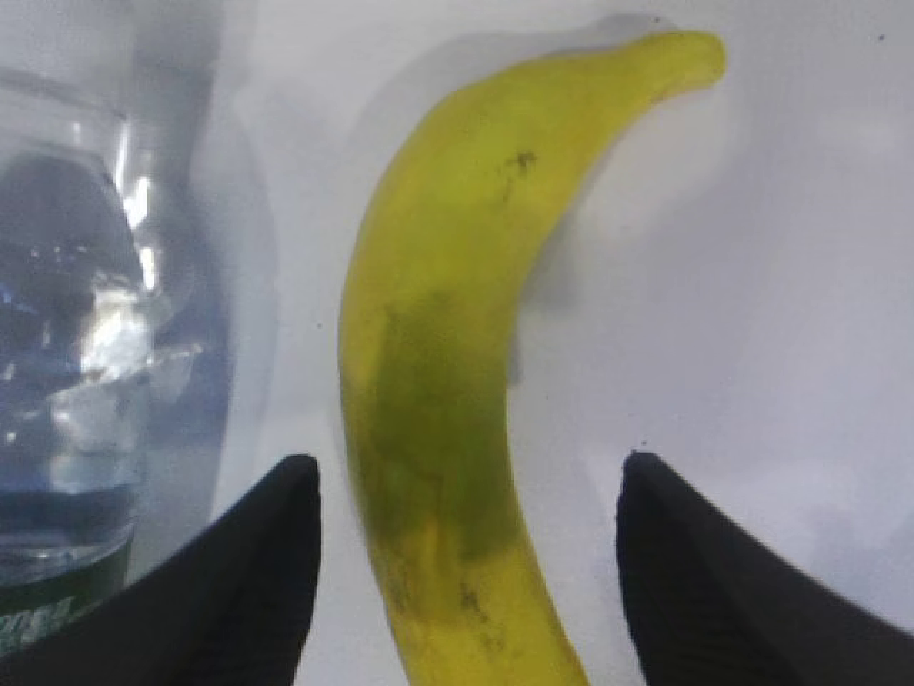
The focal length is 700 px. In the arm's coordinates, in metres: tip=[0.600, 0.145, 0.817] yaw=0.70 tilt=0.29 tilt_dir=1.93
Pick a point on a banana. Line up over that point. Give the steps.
Banana: at (474, 192)
Where the gripper would land: (468, 496)
Offset right in the image ≈ 0.002 m
Offset up in the image ≈ 0.055 m
Image right, in the arm's axes = (cos(yaw), sin(yaw)) = (cos(0.70), sin(0.70)) = (0.765, 0.644)
Image up, in the arm's axes = (-sin(yaw), cos(yaw)) = (-0.644, 0.765)
Move = offset right × image right + offset up × image up = 0.002 × (0.765, 0.644) + 0.055 × (-0.644, 0.765) = (-0.034, 0.043) m
Goal = tip + move = (0.600, 0.145) + (-0.034, 0.043) = (0.566, 0.188) m
Length of the move = √((-0.034)² + 0.043²) = 0.055 m
Already lined up (within 0.02 m)? 0.055 ≥ 0.02, so no
